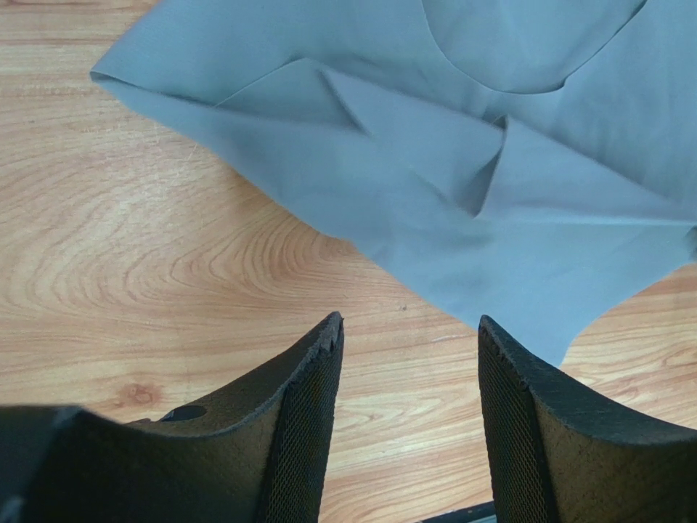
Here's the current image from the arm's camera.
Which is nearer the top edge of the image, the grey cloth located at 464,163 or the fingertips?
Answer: the grey cloth located at 464,163
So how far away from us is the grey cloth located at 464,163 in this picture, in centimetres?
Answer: 18.9 cm
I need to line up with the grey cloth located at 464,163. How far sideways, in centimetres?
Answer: 2.1 cm to the right
